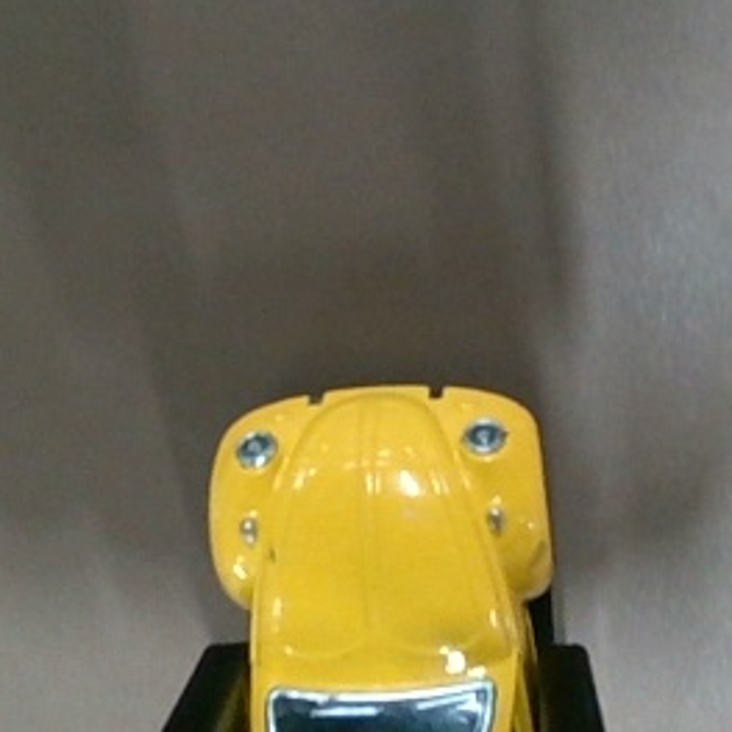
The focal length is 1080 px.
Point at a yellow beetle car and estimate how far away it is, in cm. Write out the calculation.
Location: (379, 513)
Opposite edges: (250, 678), (531, 675)
Apparent size = √((531 - 250)² + (678 - 675)²) = 281 px
True size ≈ 3.3 cm
Depth = focal length · true size / apparent size = 1080 · 3.3 / 281 = 12.7 cm
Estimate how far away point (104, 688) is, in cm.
17.3
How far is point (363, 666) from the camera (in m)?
0.122
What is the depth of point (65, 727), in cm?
17.5
